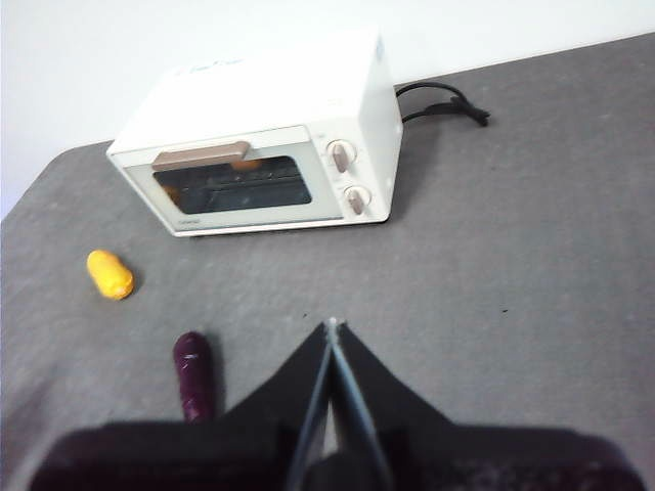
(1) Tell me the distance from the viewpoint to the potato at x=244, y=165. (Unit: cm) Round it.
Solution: 60
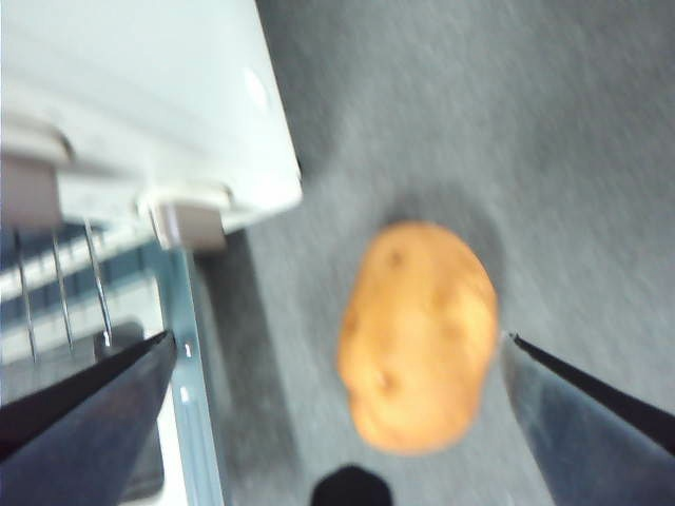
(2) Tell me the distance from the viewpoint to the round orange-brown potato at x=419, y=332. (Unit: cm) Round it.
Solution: 18
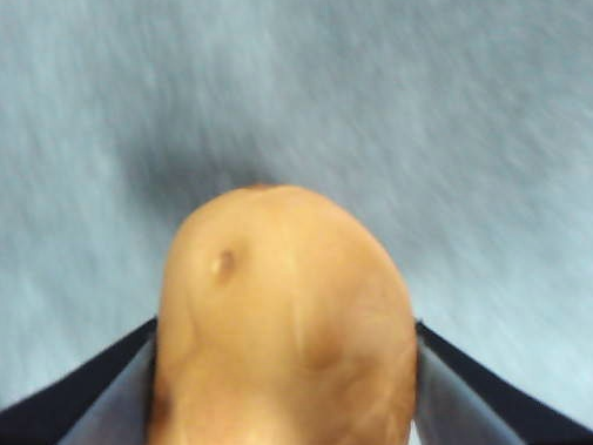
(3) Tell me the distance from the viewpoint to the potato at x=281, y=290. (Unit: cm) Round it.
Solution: 9
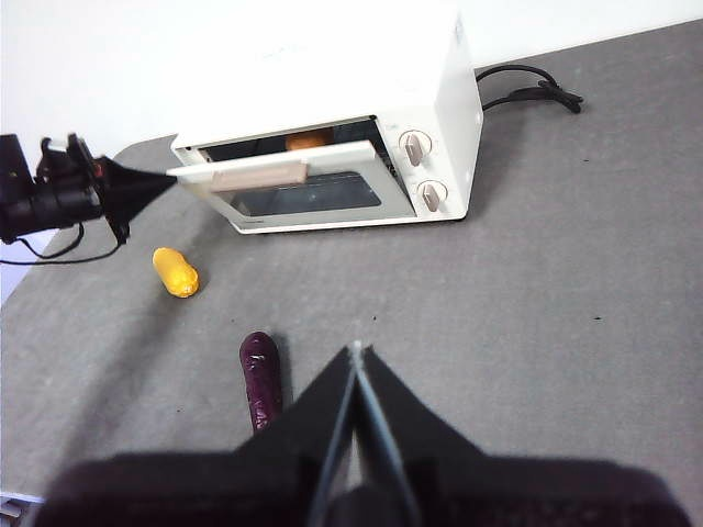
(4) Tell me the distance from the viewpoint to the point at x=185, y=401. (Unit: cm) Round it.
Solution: 64
